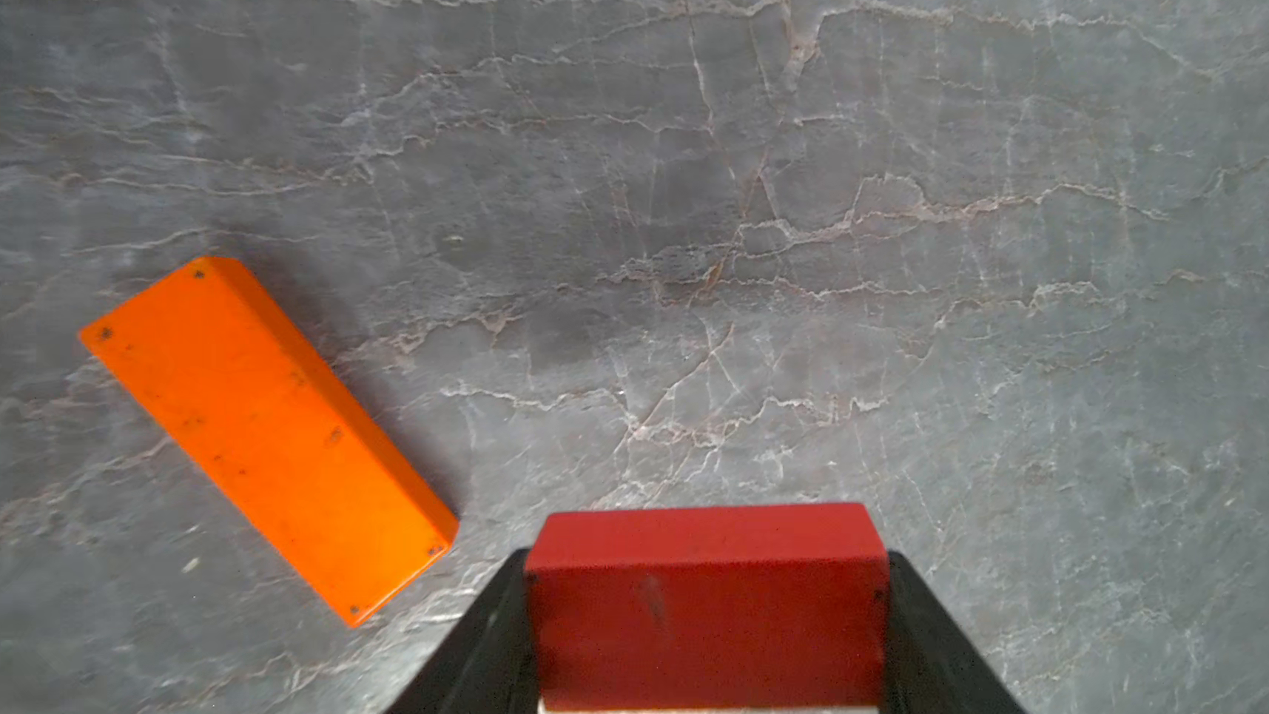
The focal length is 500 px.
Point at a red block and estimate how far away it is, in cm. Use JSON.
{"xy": [692, 608], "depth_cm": 7.7}
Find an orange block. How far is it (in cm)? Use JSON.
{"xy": [198, 343], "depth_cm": 11.7}
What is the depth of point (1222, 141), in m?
0.243
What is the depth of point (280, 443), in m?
0.120
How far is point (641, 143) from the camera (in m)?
0.159
